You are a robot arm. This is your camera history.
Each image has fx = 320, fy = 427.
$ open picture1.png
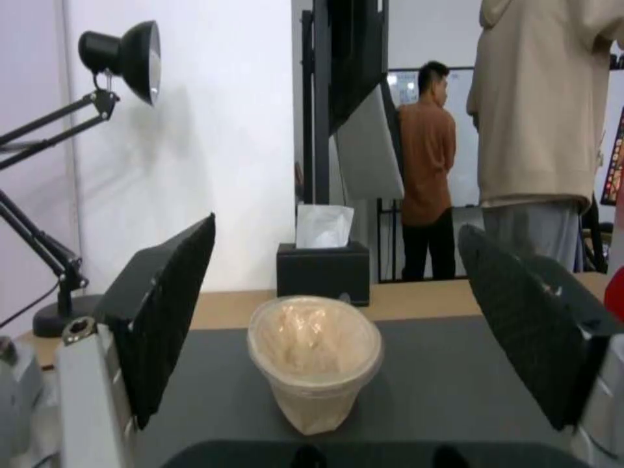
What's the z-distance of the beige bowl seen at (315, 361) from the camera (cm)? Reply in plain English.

The estimated depth of the beige bowl seen at (315, 361) from the camera is 41.2 centimetres.

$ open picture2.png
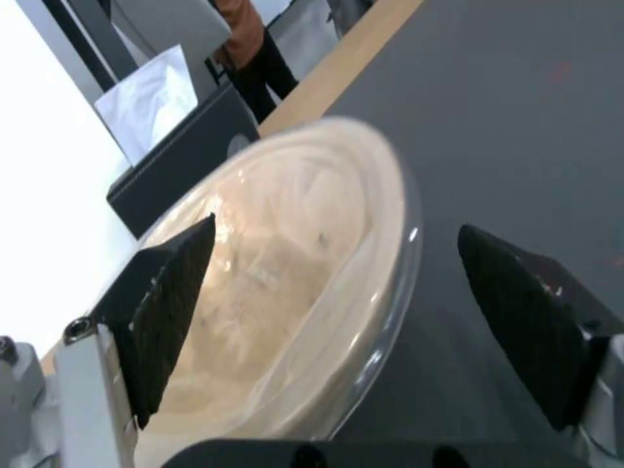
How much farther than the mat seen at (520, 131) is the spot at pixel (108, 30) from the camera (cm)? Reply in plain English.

Relative to the camera, the spot at pixel (108, 30) is deeper than the mat seen at (520, 131) by 41.2 centimetres.

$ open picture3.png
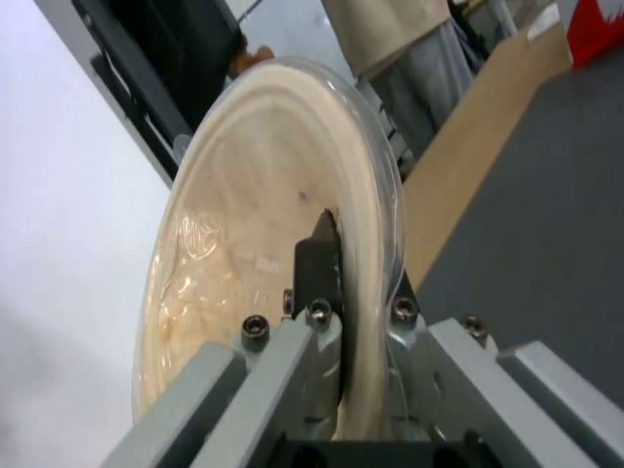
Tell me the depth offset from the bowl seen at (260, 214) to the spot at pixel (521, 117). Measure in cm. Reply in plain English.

Compared with the bowl seen at (260, 214), the spot at pixel (521, 117) is farther from the lens by 34.3 centimetres.

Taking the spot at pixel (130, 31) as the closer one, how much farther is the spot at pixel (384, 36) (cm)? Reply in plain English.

From the camera, the spot at pixel (384, 36) is more distant than the spot at pixel (130, 31) by 42.0 centimetres.

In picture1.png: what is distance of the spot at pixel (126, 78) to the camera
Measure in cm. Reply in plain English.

The scene depth at the spot at pixel (126, 78) is 60.5 centimetres.

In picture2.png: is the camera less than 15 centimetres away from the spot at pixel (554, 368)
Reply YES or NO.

YES

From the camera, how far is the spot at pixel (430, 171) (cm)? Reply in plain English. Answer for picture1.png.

The range from the camera to the spot at pixel (430, 171) is 236.6 centimetres.

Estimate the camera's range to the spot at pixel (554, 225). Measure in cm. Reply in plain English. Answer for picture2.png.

Seen from the camera, the spot at pixel (554, 225) lies at a depth of 14.2 centimetres.

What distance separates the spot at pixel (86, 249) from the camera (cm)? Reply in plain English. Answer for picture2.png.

The depth of the spot at pixel (86, 249) is 50.7 centimetres.

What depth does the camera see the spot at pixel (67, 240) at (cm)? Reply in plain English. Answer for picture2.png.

The distance from the camera to the spot at pixel (67, 240) is 49.3 centimetres.

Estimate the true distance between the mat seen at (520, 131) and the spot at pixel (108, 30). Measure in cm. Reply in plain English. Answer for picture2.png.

In the real scene, the mat seen at (520, 131) and the spot at pixel (108, 30) are separated by 70.9 centimetres, point to point.

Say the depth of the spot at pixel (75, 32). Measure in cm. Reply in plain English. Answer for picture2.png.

Judging by eye, the spot at pixel (75, 32) is 92.7 centimetres from the camera.

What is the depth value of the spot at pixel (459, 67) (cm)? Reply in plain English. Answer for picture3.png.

The camera's distance to the spot at pixel (459, 67) comes out to 116.9 centimetres.

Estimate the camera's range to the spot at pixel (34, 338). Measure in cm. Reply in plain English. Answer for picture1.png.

The scene depth at the spot at pixel (34, 338) is 58.2 centimetres.

